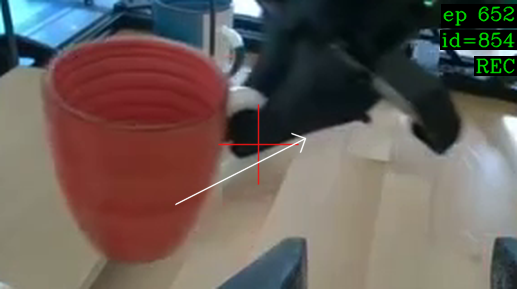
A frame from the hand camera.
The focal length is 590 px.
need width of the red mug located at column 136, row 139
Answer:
Approximately 7.8 centimeters
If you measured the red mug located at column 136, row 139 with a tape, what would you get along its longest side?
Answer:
Approximately 12.4 centimeters
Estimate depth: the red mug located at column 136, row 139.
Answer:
Approximately 26.1 centimeters
